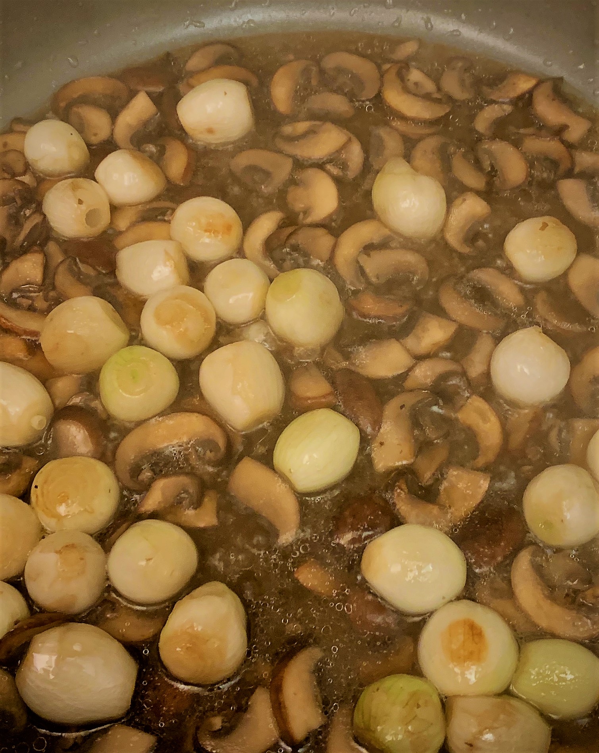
true length of the browned mushroom slice at (165, 438) (millimetres):
32
required jaw opening for the pearl onion at (77, 675) (millimetres):
25
the green-tinged pearl onion at (316, 450) physical width (millimetres):
25
